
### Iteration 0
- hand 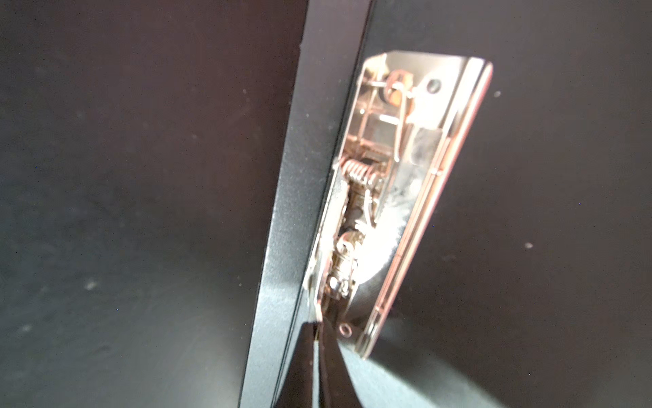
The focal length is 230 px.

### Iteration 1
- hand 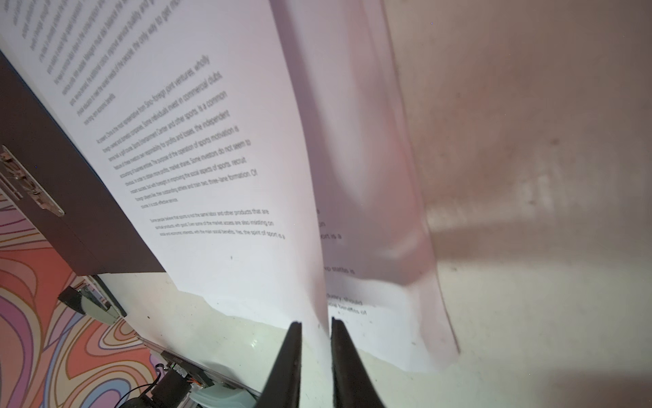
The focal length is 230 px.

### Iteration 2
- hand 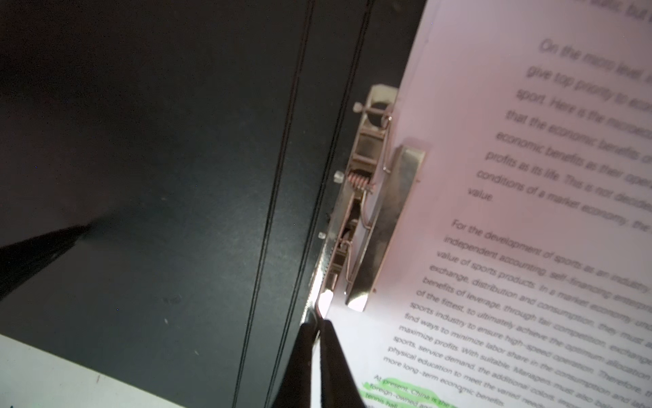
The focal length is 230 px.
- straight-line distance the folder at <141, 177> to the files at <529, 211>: 0.165 meters.
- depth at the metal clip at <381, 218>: 0.096 meters.
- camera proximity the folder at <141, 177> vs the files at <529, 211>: The files.
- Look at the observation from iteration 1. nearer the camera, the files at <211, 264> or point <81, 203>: The files at <211, 264>.
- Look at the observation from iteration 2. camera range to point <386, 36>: 0.078 meters.
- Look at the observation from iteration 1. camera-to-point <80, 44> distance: 0.114 meters.
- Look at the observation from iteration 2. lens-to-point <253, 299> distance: 0.119 meters.
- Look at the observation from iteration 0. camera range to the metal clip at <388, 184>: 0.076 meters.
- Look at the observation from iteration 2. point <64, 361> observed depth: 0.166 meters.
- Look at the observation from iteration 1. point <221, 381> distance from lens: 0.417 meters.
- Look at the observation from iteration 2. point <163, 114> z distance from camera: 0.098 meters.
